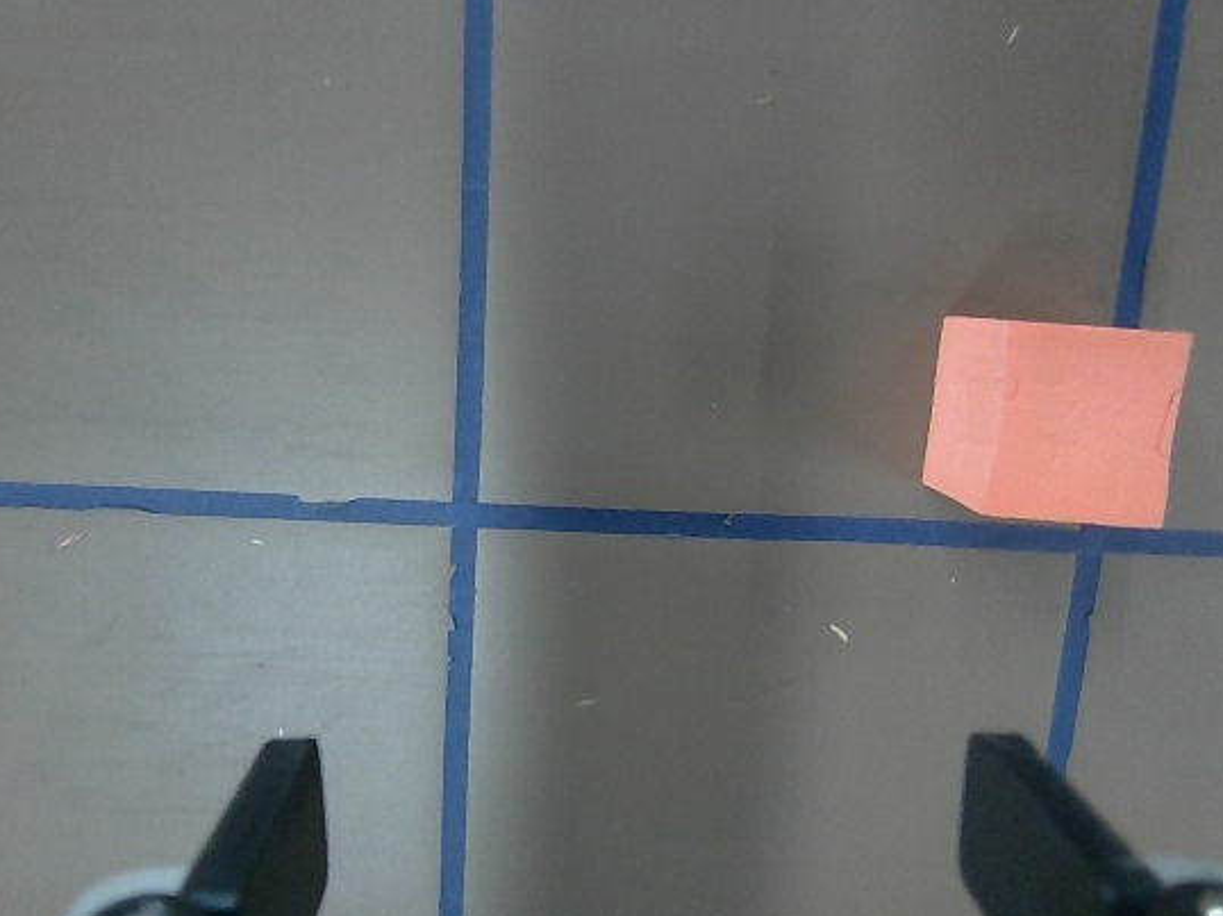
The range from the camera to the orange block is 33.7 centimetres.
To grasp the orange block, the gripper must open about 7.8 centimetres.
